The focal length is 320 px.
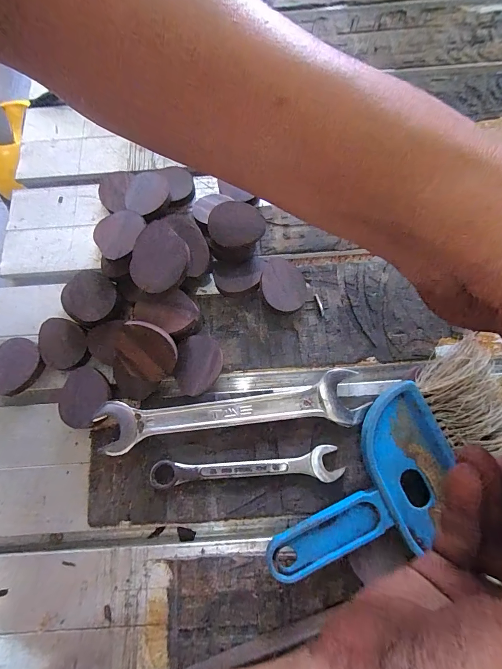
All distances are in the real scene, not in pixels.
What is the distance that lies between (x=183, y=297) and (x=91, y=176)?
17.4 centimetres

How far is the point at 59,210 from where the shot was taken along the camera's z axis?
297 mm

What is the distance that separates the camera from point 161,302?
0.763 feet

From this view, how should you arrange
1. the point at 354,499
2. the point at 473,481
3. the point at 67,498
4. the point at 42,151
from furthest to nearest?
the point at 42,151, the point at 67,498, the point at 354,499, the point at 473,481

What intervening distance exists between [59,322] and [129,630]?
8.53 inches

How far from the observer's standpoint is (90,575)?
0.215 m

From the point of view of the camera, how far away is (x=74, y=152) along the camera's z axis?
31.3 cm

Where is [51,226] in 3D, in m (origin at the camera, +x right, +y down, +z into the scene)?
(-0.179, -0.097, 0.290)

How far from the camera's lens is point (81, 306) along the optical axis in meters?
0.249

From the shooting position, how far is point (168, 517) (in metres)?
0.222

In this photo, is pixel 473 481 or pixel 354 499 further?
pixel 354 499

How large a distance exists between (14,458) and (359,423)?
0.830 ft

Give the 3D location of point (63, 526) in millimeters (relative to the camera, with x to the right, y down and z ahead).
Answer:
(-129, 132, 223)

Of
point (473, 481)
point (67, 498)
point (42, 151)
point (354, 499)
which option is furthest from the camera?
point (42, 151)

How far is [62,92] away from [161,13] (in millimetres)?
83

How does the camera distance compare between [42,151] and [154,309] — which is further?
[42,151]

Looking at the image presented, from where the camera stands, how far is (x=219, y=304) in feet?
0.864

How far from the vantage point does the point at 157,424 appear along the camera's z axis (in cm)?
22.9

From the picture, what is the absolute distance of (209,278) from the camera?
273mm

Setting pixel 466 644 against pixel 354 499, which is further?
pixel 354 499

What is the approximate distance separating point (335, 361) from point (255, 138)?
16.8cm

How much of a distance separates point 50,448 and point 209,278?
0.177 metres

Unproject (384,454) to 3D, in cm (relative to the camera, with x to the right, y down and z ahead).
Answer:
(8.7, 7.9, 21.1)
